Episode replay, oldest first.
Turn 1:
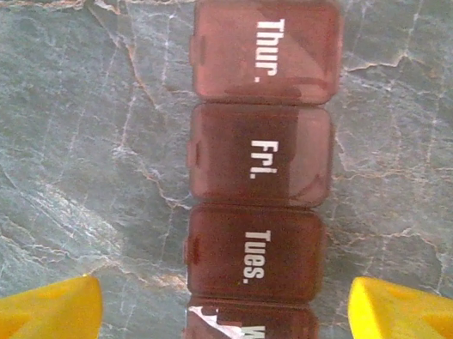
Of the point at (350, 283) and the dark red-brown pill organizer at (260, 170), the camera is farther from the point at (350, 283).
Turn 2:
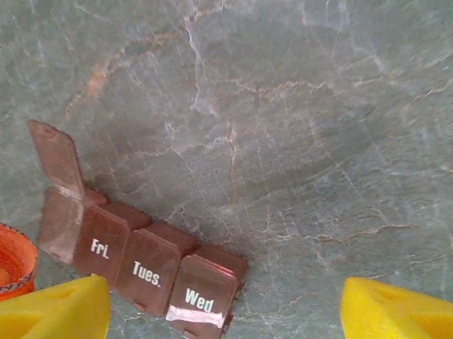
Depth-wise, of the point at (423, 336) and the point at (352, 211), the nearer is the point at (423, 336).
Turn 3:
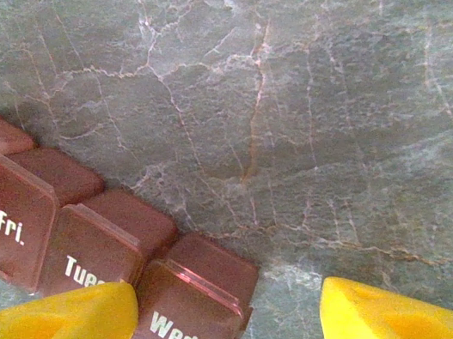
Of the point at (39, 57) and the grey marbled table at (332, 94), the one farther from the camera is the point at (39, 57).
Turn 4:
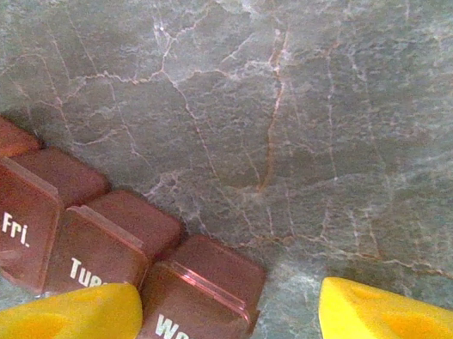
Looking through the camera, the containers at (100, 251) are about 8.9 cm away.
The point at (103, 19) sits 9.6 cm from the camera.
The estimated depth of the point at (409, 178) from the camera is 8.1 cm.
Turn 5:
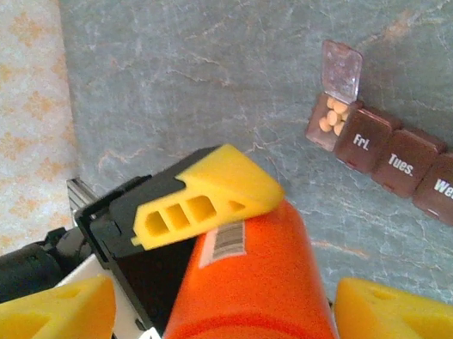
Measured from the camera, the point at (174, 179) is 13.2 cm away.
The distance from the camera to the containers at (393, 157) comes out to 21.0 cm.
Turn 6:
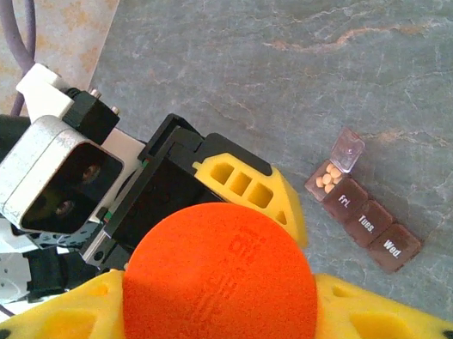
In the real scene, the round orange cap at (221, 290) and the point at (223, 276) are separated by 0.3 cm, point to point.
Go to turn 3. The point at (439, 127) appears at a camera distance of 7.8 cm.
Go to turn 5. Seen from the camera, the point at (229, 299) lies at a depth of 8.6 cm.
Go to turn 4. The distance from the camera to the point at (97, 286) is 8.3 cm.
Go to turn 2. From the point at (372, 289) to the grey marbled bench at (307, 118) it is 8.6 cm.
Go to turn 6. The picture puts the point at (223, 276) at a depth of 7.9 cm.
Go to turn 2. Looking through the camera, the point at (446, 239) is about 13.8 cm away.
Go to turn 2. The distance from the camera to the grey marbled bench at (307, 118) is 15.0 cm.
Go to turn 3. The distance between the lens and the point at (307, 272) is 9.8 cm.
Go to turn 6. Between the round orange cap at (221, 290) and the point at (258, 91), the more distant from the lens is the point at (258, 91).
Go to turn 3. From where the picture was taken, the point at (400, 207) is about 8.5 cm away.
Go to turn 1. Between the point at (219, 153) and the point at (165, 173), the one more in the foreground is the point at (219, 153).
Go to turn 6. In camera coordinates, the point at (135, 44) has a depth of 57.8 cm.
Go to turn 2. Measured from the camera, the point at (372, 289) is 8.1 cm away.
